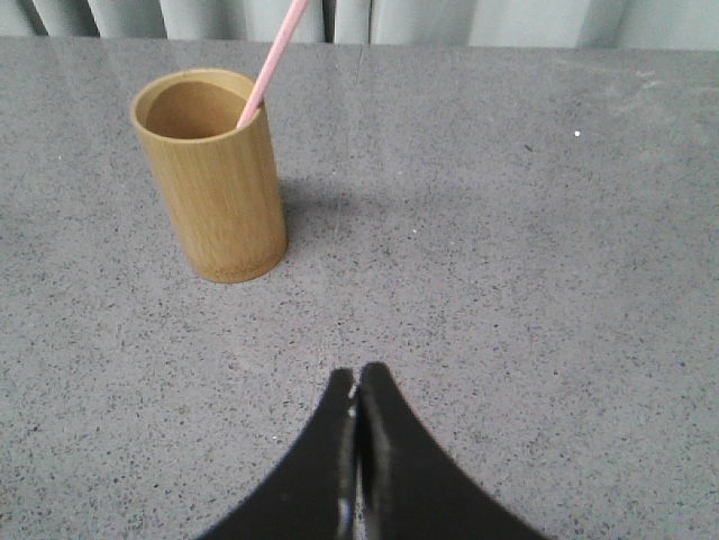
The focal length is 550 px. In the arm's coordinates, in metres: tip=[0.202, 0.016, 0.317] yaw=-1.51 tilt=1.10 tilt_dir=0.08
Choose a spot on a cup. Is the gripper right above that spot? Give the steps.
Cup: at (214, 168)
Spot straight below the gripper: below the picture
Offset right in the picture: about -0.092 m
Offset up in the picture: about 0.203 m
Picture right, in the arm's axes = (cos(yaw), sin(yaw)) = (cos(-1.51), sin(-1.51)) = (0.061, -0.998)
Picture up, in the arm's axes = (-sin(yaw), cos(yaw)) = (0.998, 0.061)
Move = offset right * picture right + offset up * picture up = -0.092 * (0.061, -0.998) + 0.203 * (0.998, 0.061) = (0.197, 0.104) m
Target = tip + move = (0.202, 0.016) + (0.197, 0.104) = (0.399, 0.120) m
Distance to move = sqrt(0.197^2 + 0.104^2) = 0.223 m
Lined up (within 0.02 m)? 0.223 >= 0.02, so no
